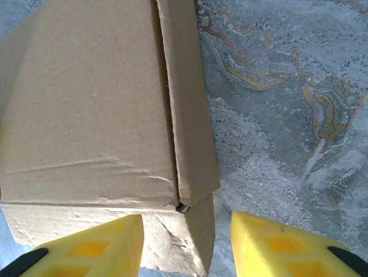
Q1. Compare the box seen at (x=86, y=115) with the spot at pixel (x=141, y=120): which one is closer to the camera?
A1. The spot at pixel (x=141, y=120).

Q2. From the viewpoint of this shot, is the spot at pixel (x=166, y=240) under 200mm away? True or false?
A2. True

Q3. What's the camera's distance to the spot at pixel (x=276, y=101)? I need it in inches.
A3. Roughly 5in.

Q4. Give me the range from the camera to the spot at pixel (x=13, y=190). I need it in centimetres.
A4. 18cm.

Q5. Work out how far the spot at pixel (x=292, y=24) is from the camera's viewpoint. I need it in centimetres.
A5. 11cm from the camera.

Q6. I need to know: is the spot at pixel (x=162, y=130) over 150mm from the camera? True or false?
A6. False

